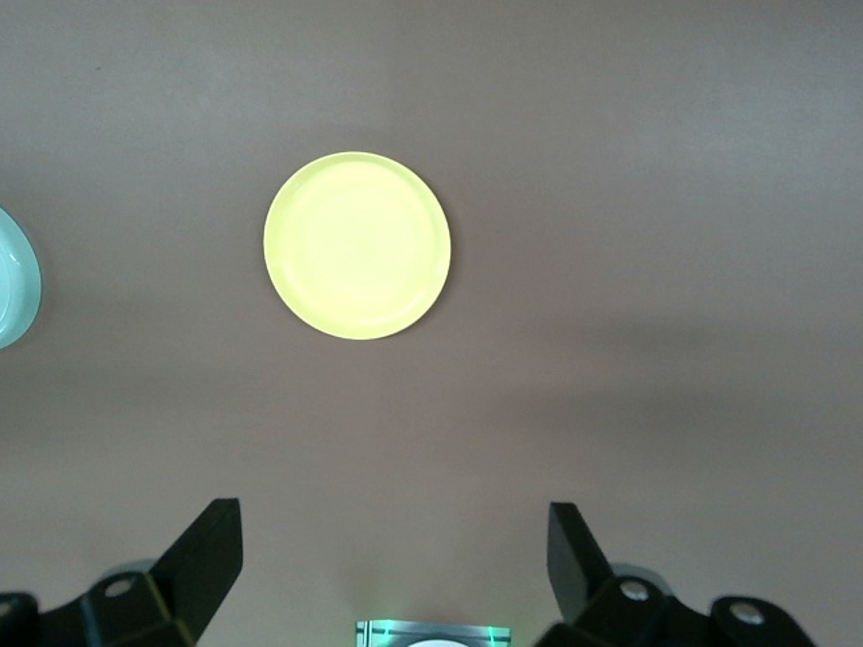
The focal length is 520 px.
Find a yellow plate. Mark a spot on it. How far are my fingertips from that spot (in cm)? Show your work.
Where the fingertips would meet: pixel (400, 515), depth ≈ 16.4 cm
Yellow plate: pixel (355, 229), depth ≈ 52.7 cm
Ahead = object depth - fingertip depth = 52.7 - 16.4 = 36.3 cm
Right of the fingertips ≈ -6.9 cm
Down from the fingertips ≈ -15.6 cm
Distance = sqrt(ahead^2 + right^2 + down^2) = sqrt(36.3^2 + (-6.9)^2 + (-15.6)^2) = 40.1 cm
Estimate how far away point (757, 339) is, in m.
0.549
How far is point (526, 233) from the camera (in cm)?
52.9
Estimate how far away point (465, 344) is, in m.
0.556
